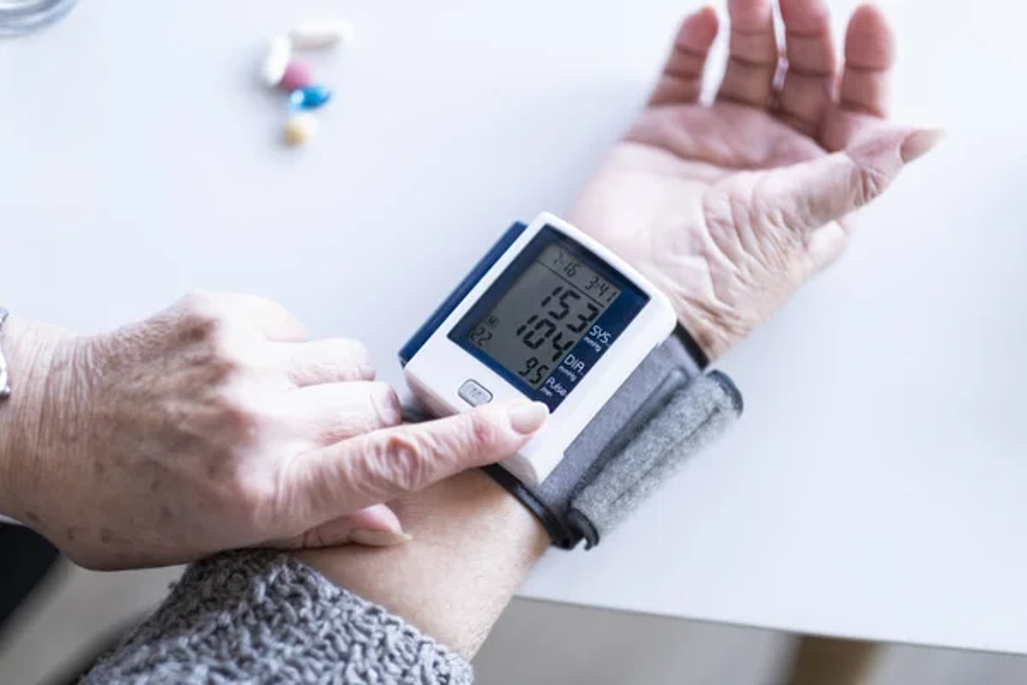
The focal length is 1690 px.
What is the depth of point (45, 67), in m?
0.636
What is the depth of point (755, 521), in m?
0.579
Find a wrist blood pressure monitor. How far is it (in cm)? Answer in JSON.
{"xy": [575, 372], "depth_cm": 55.1}
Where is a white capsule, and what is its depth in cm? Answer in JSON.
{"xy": [322, 33], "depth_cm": 63.8}
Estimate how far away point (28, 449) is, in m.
0.557
